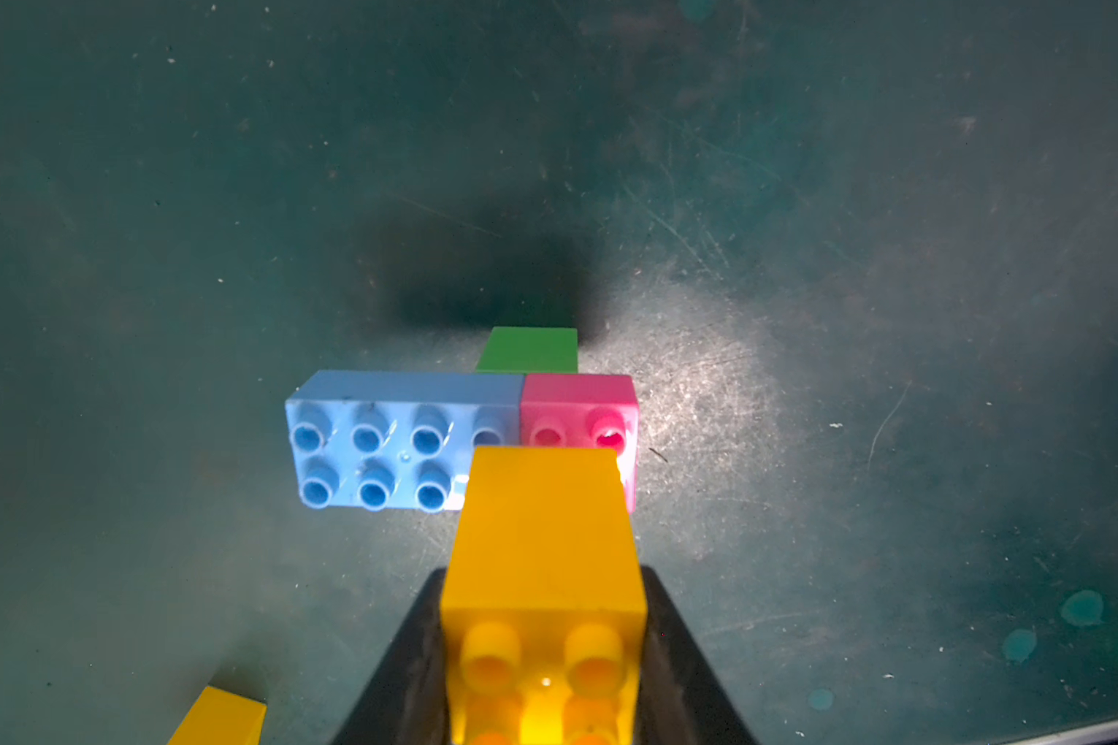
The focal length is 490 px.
Question: If depth is the z coordinate along the optical axis, pointing away from the lens, is the depth of the long blue brick at column 388, row 432 lower than that of the yellow brick at column 544, row 609?
Answer: no

Question: If the yellow brick at column 544, row 609 were picked up and set down right beside the pink cube at column 578, row 408, would it have moved mostly toward the camera or away from the camera?
Answer: away from the camera

Question: Suppose a hand passes sideways just in front of the lens, blocking the long blue brick at column 388, row 432 earlier than the pink cube at column 578, row 408. From which side, left or right, did it enter?
Answer: left

